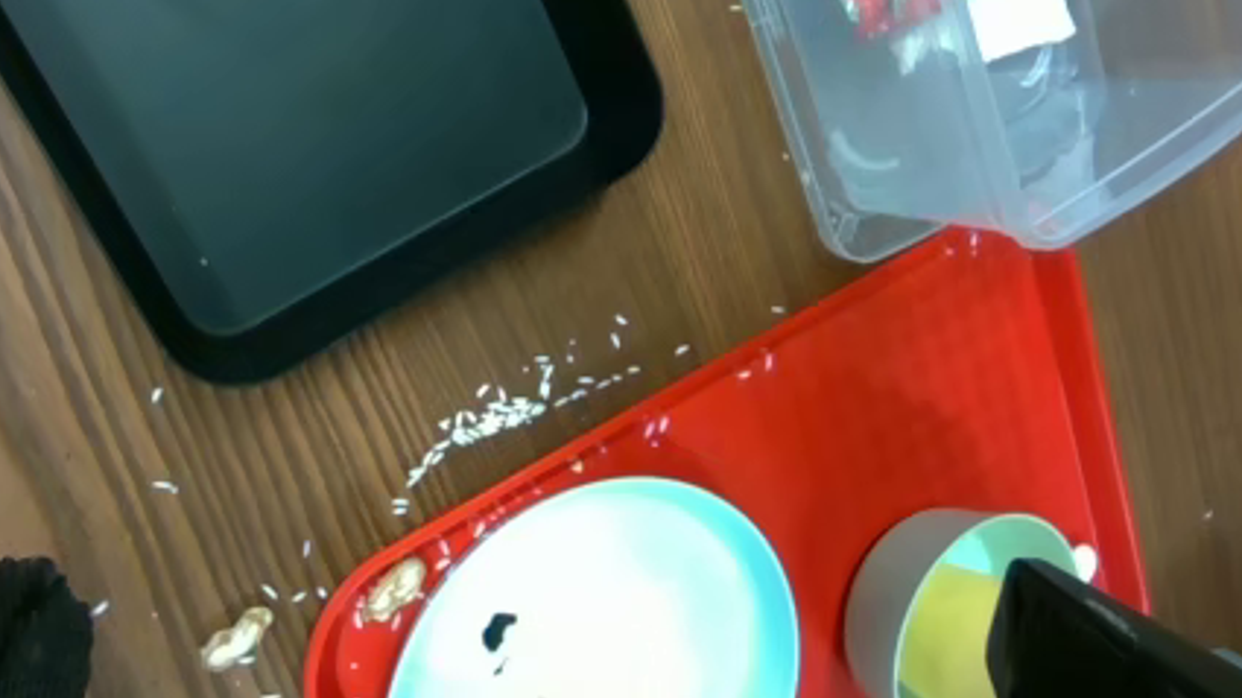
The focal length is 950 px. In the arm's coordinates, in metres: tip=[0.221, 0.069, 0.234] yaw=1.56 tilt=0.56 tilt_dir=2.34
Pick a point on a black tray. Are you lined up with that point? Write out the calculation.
Black tray: at (241, 311)
Where the gripper would land: (233, 319)
Error right in the picture ≈ 0.002 m
Error up in the picture ≈ 0.003 m
Picture right, in the arm's axes = (cos(yaw), sin(yaw)) = (cos(1.56), sin(1.56)) = (0.011, 1.000)
Picture up, in the arm's axes = (-sin(yaw), cos(yaw)) = (-1.000, 0.011)
Move = error right × picture right + error up × picture up = 0.002 × (0.011, 1.000) + 0.003 × (-1.000, 0.011) = (-0.003, 0.002) m
New position = tip + move = (0.221, 0.069) + (-0.003, 0.002) = (0.218, 0.071) m
Distance to move = √((-0.003)² + 0.002²) = 0.004 m
Lined up (within 0.02 m)? 0.004 < 0.02, so yes
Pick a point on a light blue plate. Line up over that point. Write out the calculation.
Light blue plate: at (644, 661)
Where the gripper would land: (233, 319)
Error right in the picture ≈ 0.161 m
Error up in the picture ≈ -0.147 m
Picture right, in the arm's axes = (cos(yaw), sin(yaw)) = (cos(1.56), sin(1.56)) = (0.011, 1.000)
Picture up, in the arm's axes = (-sin(yaw), cos(yaw)) = (-1.000, 0.011)
Move = error right × picture right + error up × picture up = 0.161 × (0.011, 1.000) + (-0.147) × (-1.000, 0.011) = (0.149, 0.159) m
New position = tip + move = (0.221, 0.069) + (0.149, 0.159) = (0.370, 0.228) m
Distance to move = √(0.149² + 0.159²) = 0.218 m
Already lined up (within 0.02 m)? 0.218 ≥ 0.02, so no
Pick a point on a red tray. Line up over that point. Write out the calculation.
Red tray: at (910, 401)
Where the gripper would land: (233, 319)
Error right in the picture ≈ 0.307 m
Error up in the picture ≈ -0.050 m
Picture right, in the arm's axes = (cos(yaw), sin(yaw)) = (cos(1.56), sin(1.56)) = (0.011, 1.000)
Picture up, in the arm's axes = (-sin(yaw), cos(yaw)) = (-1.000, 0.011)
Move = error right × picture right + error up × picture up = 0.307 × (0.011, 1.000) + (-0.050) × (-1.000, 0.011) = (0.053, 0.306) m
New position = tip + move = (0.221, 0.069) + (0.053, 0.306) = (0.274, 0.375) m
Distance to move = √(0.053² + 0.306²) = 0.311 m
Already lined up (within 0.02 m)? 0.311 ≥ 0.02, so no
